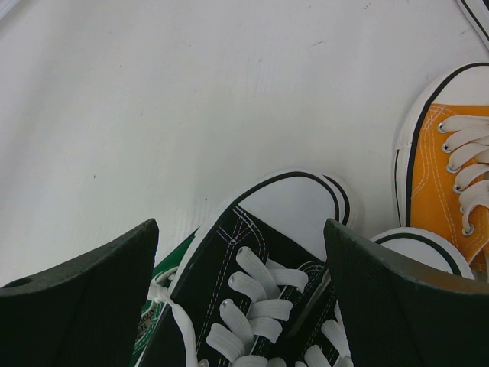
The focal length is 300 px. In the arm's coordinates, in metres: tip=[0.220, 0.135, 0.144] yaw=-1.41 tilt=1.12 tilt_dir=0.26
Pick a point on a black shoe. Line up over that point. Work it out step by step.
Black shoe: pixel (252, 260)
Going straight down, the gripper lands at: (253, 232)
Gap right in the picture: about -0.001 m
Gap up in the picture: about -0.016 m
Picture right, in the arm's axes = (cos(yaw), sin(yaw)) = (cos(-1.41), sin(-1.41)) = (0.160, -0.987)
Picture up, in the arm's axes = (-sin(yaw), cos(yaw)) = (0.987, 0.160)
Move = gap right * picture right + gap up * picture up = -0.001 * (0.160, -0.987) + (-0.016) * (0.987, 0.160) = (-0.016, -0.002) m
Target = tip + move = (0.220, 0.135) + (-0.016, -0.002) = (0.204, 0.133) m
Length of the move = sqrt((-0.016)^2 + (-0.002)^2) = 0.016 m
Lined up already (within 0.02 m)? 0.016 < 0.02, so yes
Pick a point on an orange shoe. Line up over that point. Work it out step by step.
Orange shoe: pixel (451, 168)
Going straight down, the gripper lands at: (253, 232)
Gap right in the picture: about 0.140 m
Gap up in the picture: about 0.047 m
Picture right, in the arm's axes = (cos(yaw), sin(yaw)) = (cos(-1.41), sin(-1.41)) = (0.160, -0.987)
Picture up, in the arm's axes = (-sin(yaw), cos(yaw)) = (0.987, 0.160)
Move = gap right * picture right + gap up * picture up = 0.140 * (0.160, -0.987) + 0.047 * (0.987, 0.160) = (0.069, -0.131) m
Target = tip + move = (0.220, 0.135) + (0.069, -0.131) = (0.289, 0.004) m
Length of the move = sqrt(0.069^2 + (-0.131)^2) = 0.148 m
Lined up already (within 0.02 m)? 0.148 >= 0.02, so no
